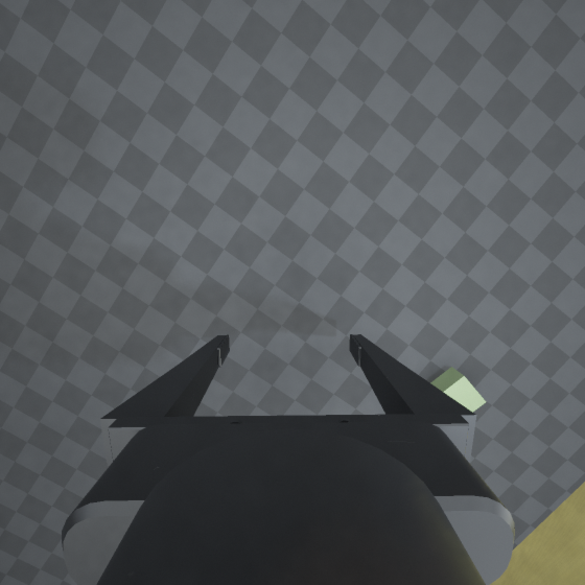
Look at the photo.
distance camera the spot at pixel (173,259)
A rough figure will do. 19 centimetres.
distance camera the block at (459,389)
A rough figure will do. 19 centimetres.
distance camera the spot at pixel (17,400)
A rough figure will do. 21 centimetres.
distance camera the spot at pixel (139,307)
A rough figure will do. 19 centimetres.
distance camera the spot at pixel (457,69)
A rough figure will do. 17 centimetres.
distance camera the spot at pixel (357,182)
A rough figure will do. 18 centimetres.
